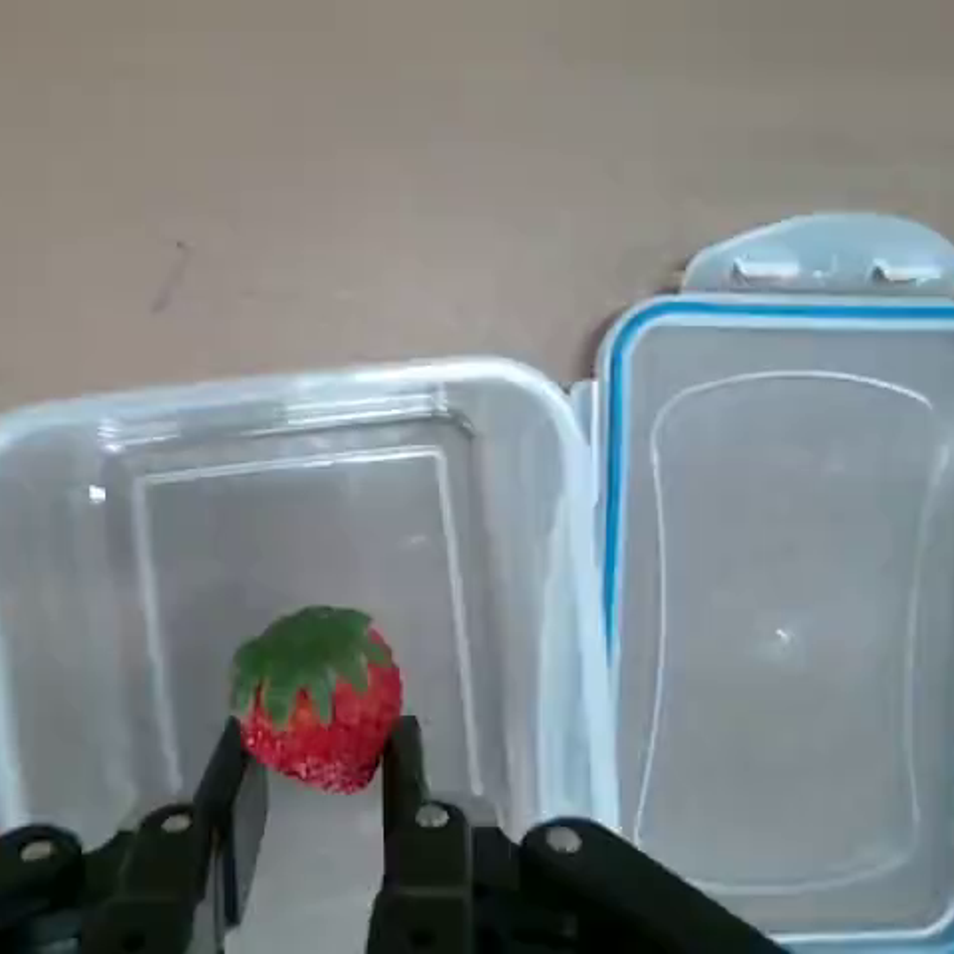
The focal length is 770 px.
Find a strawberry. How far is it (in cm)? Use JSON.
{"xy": [317, 684], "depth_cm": 13.5}
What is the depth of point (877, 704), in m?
0.232
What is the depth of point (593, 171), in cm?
21.5
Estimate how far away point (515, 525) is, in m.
0.212
